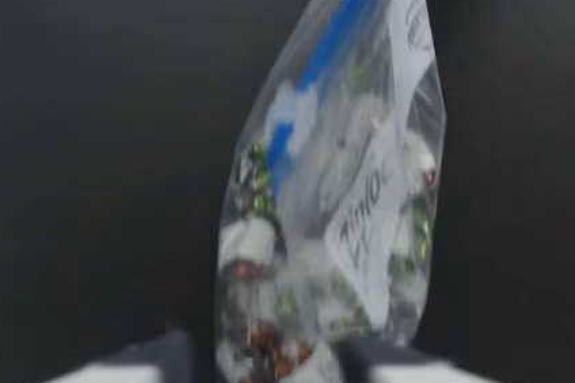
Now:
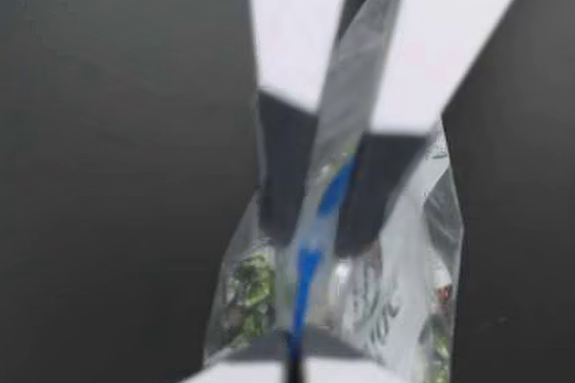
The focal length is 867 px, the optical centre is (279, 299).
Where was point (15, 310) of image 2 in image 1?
[49, 198]
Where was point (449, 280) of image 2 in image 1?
[433, 164]
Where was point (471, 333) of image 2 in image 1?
[455, 220]
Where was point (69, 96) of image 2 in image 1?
[90, 10]
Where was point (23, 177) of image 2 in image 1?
[51, 83]
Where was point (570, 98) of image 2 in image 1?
[554, 12]
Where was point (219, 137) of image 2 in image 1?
[228, 47]
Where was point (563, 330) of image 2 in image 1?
[538, 218]
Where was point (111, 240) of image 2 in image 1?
[133, 138]
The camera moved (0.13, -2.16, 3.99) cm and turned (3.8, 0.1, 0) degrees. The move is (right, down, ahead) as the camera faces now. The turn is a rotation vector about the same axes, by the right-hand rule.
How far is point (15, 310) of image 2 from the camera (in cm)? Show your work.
Match in image 1: (49, 198)
Lens distortion: small
Corrected for the turn = (49, 198) rotated by (-3.8, -0.1, 0) degrees = (49, 256)
Parallax in y = 256 - 310 = -54 px
Pixels from centre = 256 - 299 = -43 px
Depth = (focal length * move down - pixels from centre * move ahead) / parallax = (867 * (-2.16) - (-43) * 3.99) / (-54) = (-1872.72 - (-171.57)) / (-54) = -1701.15 / (-54) = 31.5 cm
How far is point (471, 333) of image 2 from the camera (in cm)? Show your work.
Match in image 1: (455, 220)
Lens distortion: small
Corrected for the turn = (455, 220) rotated by (-3.8, -0.1, 0) degrees = (453, 278)
Parallax in y = 278 - 333 = -55 px
Pixels from centre = 278 - 299 = -21 px
Depth = (focal length * move down - pixels from centre * move ahead) / parallax = (867 * (-2.16) - (-21) * 3.99) / (-55) = (-1872.72 - (-83.79)) / (-55) = -1788.93 / (-55) = 32.5 cm
